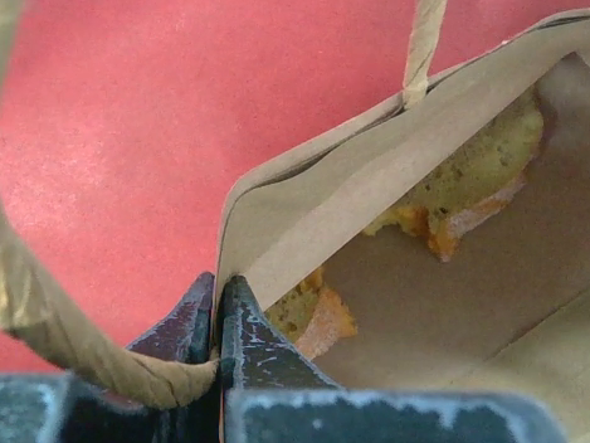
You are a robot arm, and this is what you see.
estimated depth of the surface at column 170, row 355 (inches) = 3.5
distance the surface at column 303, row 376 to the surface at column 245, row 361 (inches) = 0.4
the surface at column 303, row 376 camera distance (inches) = 3.2
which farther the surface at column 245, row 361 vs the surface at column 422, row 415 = surface at column 245, row 361
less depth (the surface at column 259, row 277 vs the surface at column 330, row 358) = surface at column 259, row 277
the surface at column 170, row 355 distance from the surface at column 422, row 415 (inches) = 2.5
